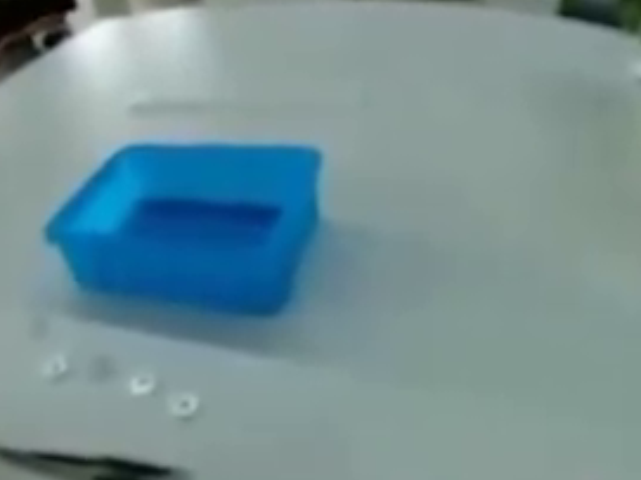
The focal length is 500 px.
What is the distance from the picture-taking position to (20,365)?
279 mm

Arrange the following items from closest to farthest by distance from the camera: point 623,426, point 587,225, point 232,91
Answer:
1. point 623,426
2. point 587,225
3. point 232,91

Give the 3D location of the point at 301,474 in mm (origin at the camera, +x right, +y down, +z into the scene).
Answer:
(-7, 113, 224)

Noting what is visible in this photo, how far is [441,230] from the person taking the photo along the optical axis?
0.364 metres

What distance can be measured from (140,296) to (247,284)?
0.086m

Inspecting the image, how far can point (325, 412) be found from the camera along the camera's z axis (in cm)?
25.1

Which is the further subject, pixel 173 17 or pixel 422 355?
pixel 173 17

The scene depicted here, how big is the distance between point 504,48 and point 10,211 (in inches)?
27.73

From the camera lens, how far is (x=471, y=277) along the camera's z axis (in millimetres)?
324

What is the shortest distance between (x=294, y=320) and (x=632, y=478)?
0.221 m

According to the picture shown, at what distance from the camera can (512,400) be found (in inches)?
9.83

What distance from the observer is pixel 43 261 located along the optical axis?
1.185 ft

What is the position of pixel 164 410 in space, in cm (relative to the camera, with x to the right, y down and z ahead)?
(-8.4, 9.3, 25.4)

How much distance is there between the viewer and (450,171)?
42.6cm

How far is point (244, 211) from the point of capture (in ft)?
1.273

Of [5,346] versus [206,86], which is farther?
[206,86]

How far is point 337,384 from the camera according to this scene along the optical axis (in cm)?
26.5

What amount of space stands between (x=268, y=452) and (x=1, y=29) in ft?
6.988

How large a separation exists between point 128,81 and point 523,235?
587 mm

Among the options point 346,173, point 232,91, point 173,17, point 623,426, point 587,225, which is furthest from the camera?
point 173,17

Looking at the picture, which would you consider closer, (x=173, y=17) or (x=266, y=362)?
(x=266, y=362)

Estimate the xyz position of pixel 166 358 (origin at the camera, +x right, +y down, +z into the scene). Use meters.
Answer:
(-0.091, 0.070, 0.283)

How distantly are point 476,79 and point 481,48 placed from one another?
0.456ft
